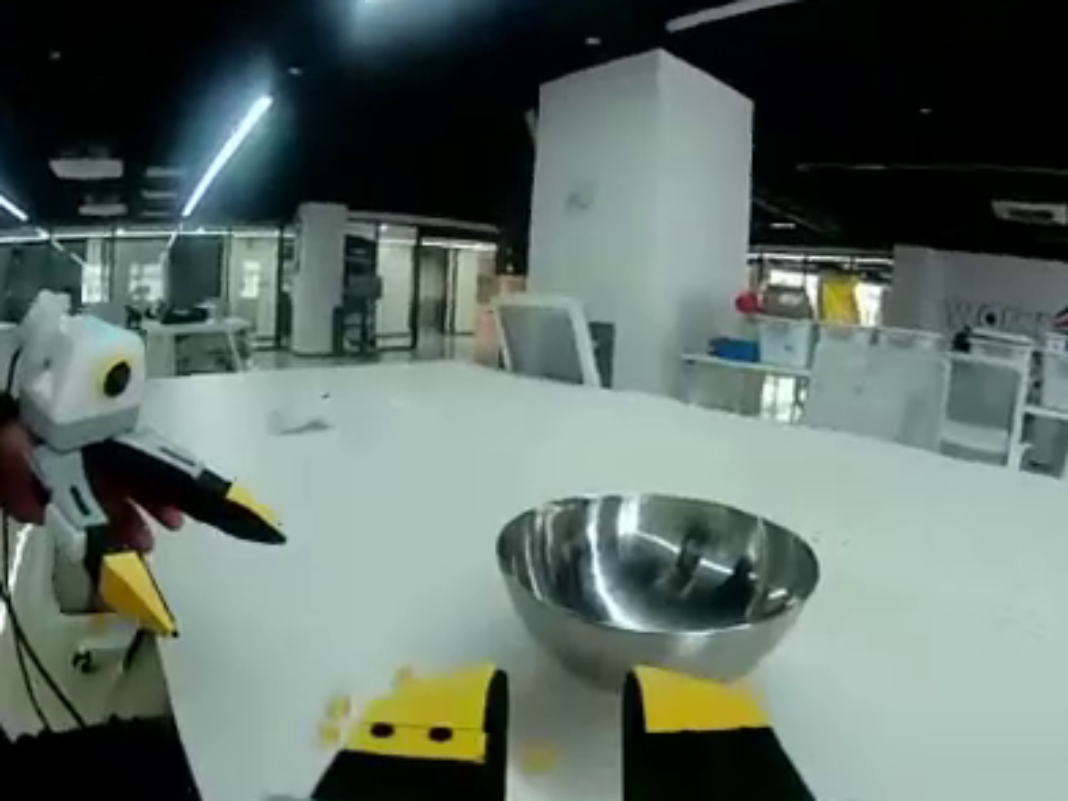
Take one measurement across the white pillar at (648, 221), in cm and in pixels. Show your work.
Real size ≈ 147.9 cm
Endpoints: (531, 213), (748, 229)
Size in pixels = √((748 - 531)² + (229 - 213)²) = 218 px
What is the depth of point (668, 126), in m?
3.084
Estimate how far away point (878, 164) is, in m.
4.789
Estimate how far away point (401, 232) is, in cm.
639.8
